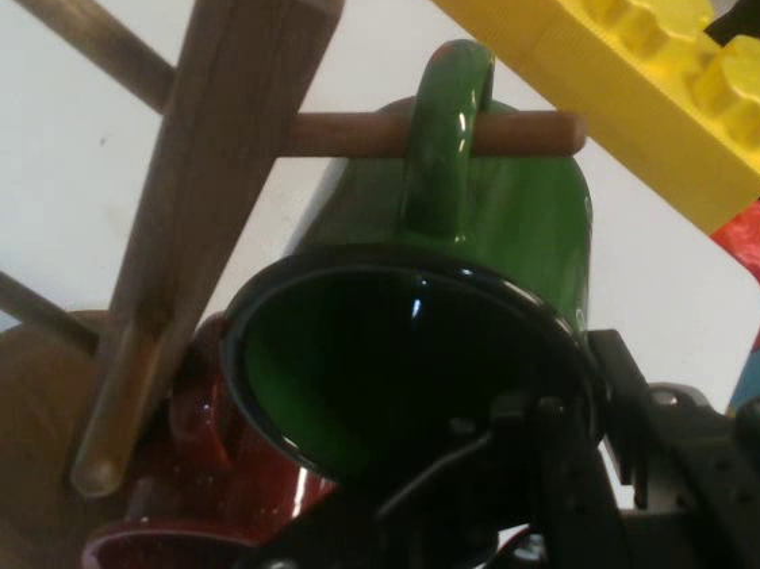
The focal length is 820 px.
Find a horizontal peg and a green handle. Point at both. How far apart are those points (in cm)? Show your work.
Horizontal peg: pixel (521, 133), depth ≈ 15.5 cm
Green handle: pixel (446, 135), depth ≈ 15.0 cm
Offset across the image ≈ 1.4 cm
Depth offset = 15.5 − 15.0 = 0.5 cm
Distance = √(offset across the image² + depth offset²) = √(1.4² + 0.5²) = 1.5 cm
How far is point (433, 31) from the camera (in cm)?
59.9
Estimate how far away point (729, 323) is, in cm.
57.5
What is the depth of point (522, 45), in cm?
89.3
